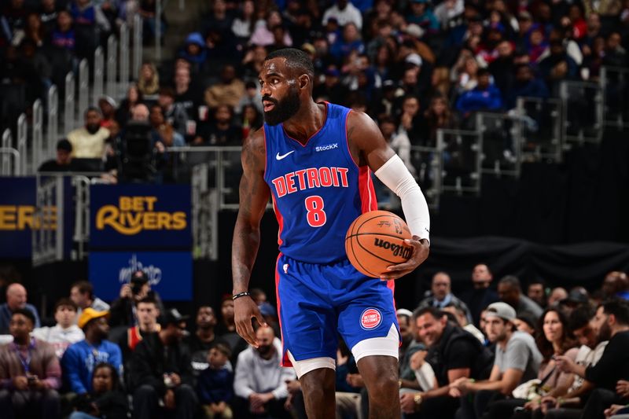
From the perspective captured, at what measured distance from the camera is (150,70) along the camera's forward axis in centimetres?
2041

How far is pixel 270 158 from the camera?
748 centimetres

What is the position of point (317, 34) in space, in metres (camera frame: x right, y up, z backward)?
(0.05, 3.07, -22.08)

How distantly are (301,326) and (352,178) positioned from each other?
918 millimetres

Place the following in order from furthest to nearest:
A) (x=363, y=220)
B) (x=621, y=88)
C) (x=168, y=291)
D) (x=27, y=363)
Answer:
(x=621, y=88)
(x=168, y=291)
(x=27, y=363)
(x=363, y=220)

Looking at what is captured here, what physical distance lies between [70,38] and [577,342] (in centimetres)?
1280

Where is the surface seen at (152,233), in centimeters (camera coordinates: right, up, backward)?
(-205, -30, -1592)

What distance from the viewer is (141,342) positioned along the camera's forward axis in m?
13.8

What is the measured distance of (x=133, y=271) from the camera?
15781 mm

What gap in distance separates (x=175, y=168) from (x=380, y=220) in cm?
1022

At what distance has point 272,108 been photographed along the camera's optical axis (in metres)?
7.30

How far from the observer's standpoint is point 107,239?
15.9 m

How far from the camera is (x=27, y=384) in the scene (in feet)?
43.1

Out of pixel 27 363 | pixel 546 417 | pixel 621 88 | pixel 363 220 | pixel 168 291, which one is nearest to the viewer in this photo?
pixel 363 220

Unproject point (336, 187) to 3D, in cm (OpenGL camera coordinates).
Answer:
(13, 13, -735)

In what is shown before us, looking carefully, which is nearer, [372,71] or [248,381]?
[248,381]

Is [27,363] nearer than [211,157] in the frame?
Yes

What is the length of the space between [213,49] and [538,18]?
592cm

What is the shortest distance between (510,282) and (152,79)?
8270mm

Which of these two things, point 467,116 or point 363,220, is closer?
point 363,220

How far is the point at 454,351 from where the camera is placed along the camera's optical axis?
1234 centimetres

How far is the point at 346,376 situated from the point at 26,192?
594cm

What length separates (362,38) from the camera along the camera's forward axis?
22594 mm
